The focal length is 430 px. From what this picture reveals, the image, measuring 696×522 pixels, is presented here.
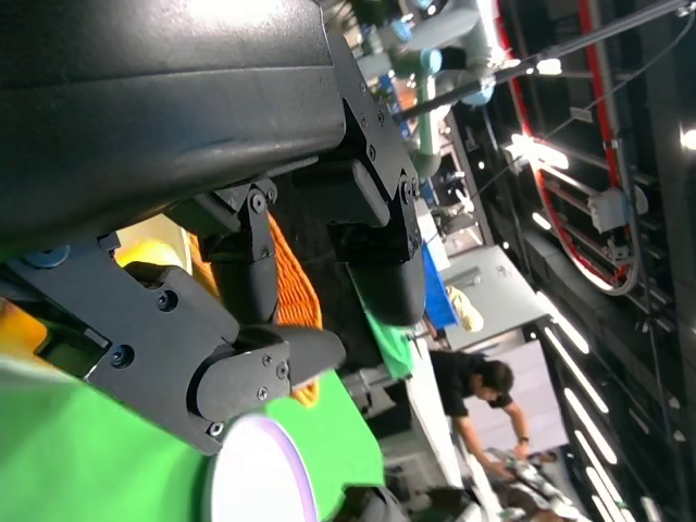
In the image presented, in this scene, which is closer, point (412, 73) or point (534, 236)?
point (412, 73)

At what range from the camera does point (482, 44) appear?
5.116 ft

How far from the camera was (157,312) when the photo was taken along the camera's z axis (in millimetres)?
80

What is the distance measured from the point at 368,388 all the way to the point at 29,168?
1.226 m

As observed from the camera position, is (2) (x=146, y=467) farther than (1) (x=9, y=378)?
Yes

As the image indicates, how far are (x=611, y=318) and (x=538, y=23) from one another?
10.688 ft

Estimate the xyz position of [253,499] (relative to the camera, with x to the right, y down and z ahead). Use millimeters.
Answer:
(-101, 235, 418)

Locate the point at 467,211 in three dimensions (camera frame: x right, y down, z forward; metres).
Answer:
(1.490, -0.678, 5.716)

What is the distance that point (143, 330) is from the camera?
0.256ft

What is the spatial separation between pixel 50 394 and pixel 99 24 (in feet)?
1.007

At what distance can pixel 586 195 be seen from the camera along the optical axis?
186.46 inches

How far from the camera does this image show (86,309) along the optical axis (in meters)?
0.070

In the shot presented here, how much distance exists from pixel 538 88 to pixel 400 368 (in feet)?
15.850

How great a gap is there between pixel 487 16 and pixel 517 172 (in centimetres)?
467.5

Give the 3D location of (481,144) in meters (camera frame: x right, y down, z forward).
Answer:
(1.675, -1.577, 5.683)

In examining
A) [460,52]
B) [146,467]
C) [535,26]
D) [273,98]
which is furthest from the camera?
[535,26]

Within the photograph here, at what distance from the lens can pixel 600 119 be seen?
12.954ft

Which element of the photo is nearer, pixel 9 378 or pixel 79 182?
pixel 79 182

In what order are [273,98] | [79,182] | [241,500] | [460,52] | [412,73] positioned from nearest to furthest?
[79,182] < [273,98] < [241,500] < [412,73] < [460,52]

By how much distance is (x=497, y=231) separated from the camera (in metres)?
6.098

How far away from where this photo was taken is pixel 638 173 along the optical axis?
3926 mm

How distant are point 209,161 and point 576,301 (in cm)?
579.8

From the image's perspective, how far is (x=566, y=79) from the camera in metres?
4.366
